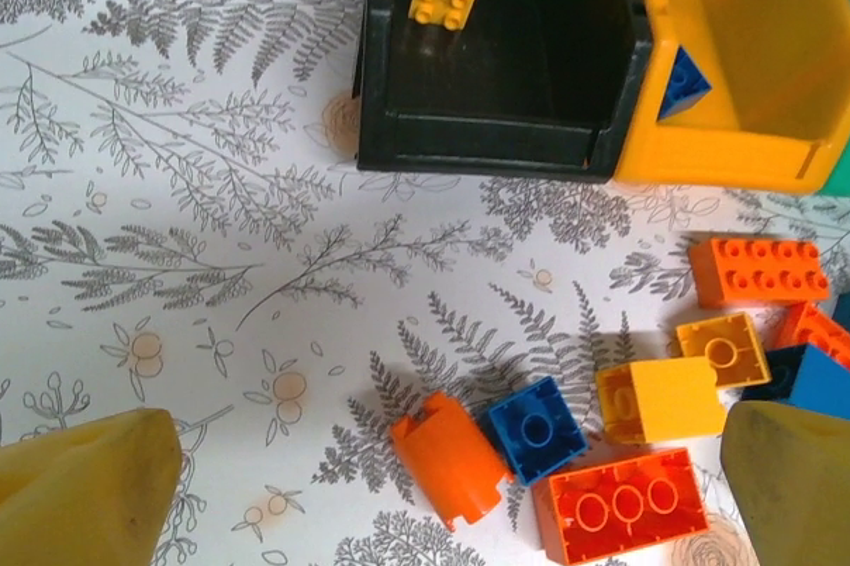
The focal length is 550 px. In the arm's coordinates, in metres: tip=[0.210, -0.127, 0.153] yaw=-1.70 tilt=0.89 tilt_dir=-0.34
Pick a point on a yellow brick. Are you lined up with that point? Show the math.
Yellow brick: pixel (660, 400)
Going straight down, the gripper lands at: (359, 454)
Offset right in the picture ~ 0.118 m
Offset up in the picture ~ 0.018 m
Picture right, in the arm's axes = (cos(yaw), sin(yaw)) = (cos(-1.70), sin(-1.70)) = (-0.129, -0.992)
Picture up, in the arm's axes = (-sin(yaw), cos(yaw)) = (0.992, -0.129)
Move = offset right * picture right + offset up * picture up = 0.118 * (-0.129, -0.992) + 0.018 * (0.992, -0.129) = (0.003, -0.119) m
Target = tip + move = (0.210, -0.127) + (0.003, -0.119) = (0.213, -0.246) m
Distance to move = sqrt(0.003**2 + (-0.119)**2) = 0.119 m
Lined up (within 0.02 m)? 0.119 >= 0.02, so no
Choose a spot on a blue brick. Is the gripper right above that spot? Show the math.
Blue brick: pixel (539, 428)
Going straight down, the gripper lands at: (359, 454)
Offset right in the picture ~ 0.070 m
Offset up in the picture ~ 0.009 m
Picture right, in the arm's axes = (cos(yaw), sin(yaw)) = (cos(-1.70), sin(-1.70)) = (-0.129, -0.992)
Picture up, in the arm's axes = (-sin(yaw), cos(yaw)) = (0.992, -0.129)
Move = offset right * picture right + offset up * picture up = 0.070 * (-0.129, -0.992) + 0.009 * (0.992, -0.129) = (0.000, -0.071) m
Target = tip + move = (0.210, -0.127) + (0.000, -0.071) = (0.210, -0.198) m
Distance to move = sqrt(0.000**2 + (-0.071)**2) = 0.071 m
Lined up (within 0.02 m)? 0.071 >= 0.02, so no
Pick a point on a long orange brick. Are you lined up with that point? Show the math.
Long orange brick: pixel (759, 271)
Going straight down, the gripper lands at: (359, 454)
Offset right in the picture ~ 0.192 m
Offset up in the picture ~ 0.082 m
Picture right, in the arm's axes = (cos(yaw), sin(yaw)) = (cos(-1.70), sin(-1.70)) = (-0.129, -0.992)
Picture up, in the arm's axes = (-sin(yaw), cos(yaw)) = (0.992, -0.129)
Move = offset right * picture right + offset up * picture up = 0.192 * (-0.129, -0.992) + 0.082 * (0.992, -0.129) = (0.057, -0.201) m
Target = tip + move = (0.210, -0.127) + (0.057, -0.201) = (0.267, -0.328) m
Distance to move = sqrt(0.057**2 + (-0.201)**2) = 0.209 m
Lined up (within 0.02 m)? 0.209 >= 0.02, so no
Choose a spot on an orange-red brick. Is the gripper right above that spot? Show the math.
Orange-red brick: pixel (619, 504)
Going straight down, the gripper lands at: (359, 454)
Offset right in the picture ~ 0.104 m
Offset up in the picture ~ -0.020 m
Picture right, in the arm's axes = (cos(yaw), sin(yaw)) = (cos(-1.70), sin(-1.70)) = (-0.129, -0.992)
Picture up, in the arm's axes = (-sin(yaw), cos(yaw)) = (0.992, -0.129)
Move = offset right * picture right + offset up * picture up = 0.104 * (-0.129, -0.992) + (-0.020) * (0.992, -0.129) = (-0.033, -0.101) m
Target = tip + move = (0.210, -0.127) + (-0.033, -0.101) = (0.177, -0.228) m
Distance to move = sqrt((-0.033)**2 + (-0.101)**2) = 0.106 m
Lined up (within 0.02 m)? 0.106 >= 0.02, so no
